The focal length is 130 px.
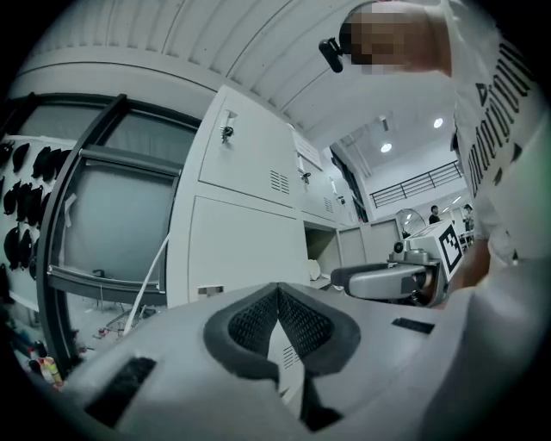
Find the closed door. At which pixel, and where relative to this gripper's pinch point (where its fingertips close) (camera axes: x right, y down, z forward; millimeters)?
[244,251], offset (-65, 5, 124)

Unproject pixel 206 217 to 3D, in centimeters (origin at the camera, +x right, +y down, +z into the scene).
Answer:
(-11.7, -0.4, 20.4)

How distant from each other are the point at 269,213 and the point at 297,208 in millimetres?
114

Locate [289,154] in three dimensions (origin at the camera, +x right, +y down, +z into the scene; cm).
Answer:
(5.2, -24.1, 44.9)

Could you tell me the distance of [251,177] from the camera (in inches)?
11.69

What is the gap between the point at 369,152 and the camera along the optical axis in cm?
428.8

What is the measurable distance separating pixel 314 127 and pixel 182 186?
6.281 feet

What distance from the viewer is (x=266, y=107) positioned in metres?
1.169

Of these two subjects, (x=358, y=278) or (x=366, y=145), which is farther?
(x=366, y=145)

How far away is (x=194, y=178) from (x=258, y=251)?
183 mm

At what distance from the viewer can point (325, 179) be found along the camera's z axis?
2.022ft

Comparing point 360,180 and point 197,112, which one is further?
point 360,180

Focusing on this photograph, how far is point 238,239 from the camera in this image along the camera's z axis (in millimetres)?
233

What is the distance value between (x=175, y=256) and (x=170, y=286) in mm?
44

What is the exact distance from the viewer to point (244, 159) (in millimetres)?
296

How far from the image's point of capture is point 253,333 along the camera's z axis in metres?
0.065

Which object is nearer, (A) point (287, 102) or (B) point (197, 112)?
(B) point (197, 112)

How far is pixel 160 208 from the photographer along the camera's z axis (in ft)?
2.336
